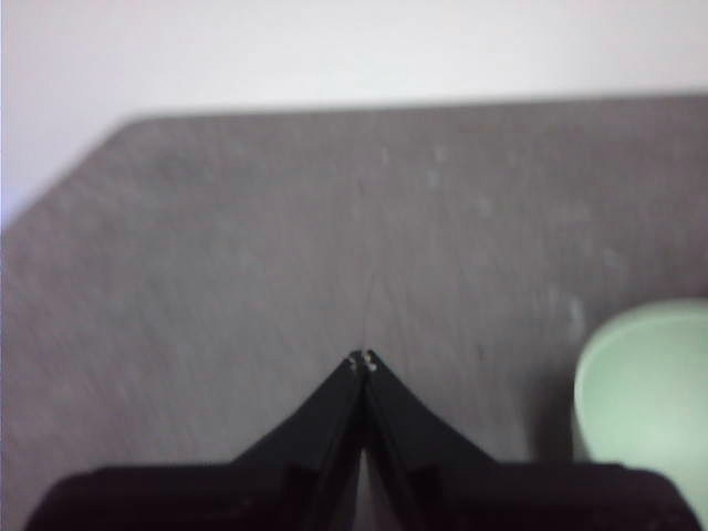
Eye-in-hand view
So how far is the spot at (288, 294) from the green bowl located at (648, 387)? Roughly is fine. 24 centimeters.
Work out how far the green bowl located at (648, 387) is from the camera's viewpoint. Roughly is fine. 24 centimeters.
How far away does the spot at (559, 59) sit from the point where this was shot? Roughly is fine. 73 centimeters.
